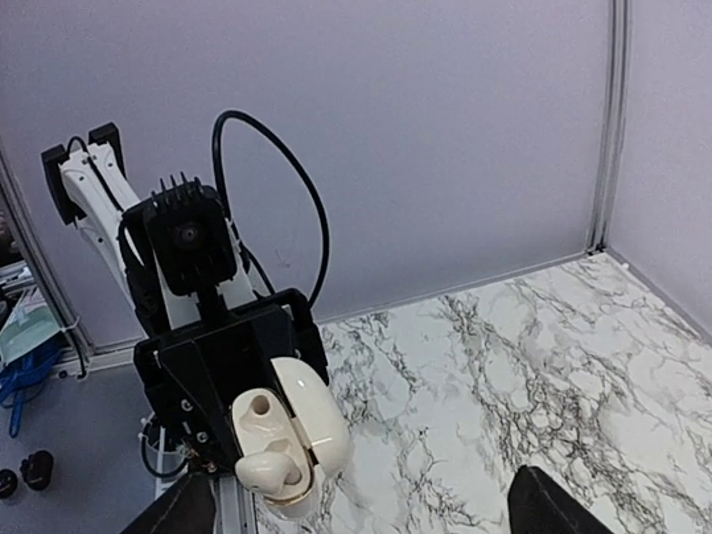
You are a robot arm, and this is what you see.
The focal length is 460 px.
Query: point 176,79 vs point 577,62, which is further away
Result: point 577,62
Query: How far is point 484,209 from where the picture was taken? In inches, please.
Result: 30.6 inches
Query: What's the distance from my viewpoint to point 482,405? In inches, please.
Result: 22.0 inches
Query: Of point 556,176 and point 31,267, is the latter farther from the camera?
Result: no
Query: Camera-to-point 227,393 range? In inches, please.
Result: 9.0 inches
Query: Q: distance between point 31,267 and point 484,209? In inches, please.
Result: 30.4 inches
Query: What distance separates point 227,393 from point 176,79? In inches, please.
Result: 19.2 inches
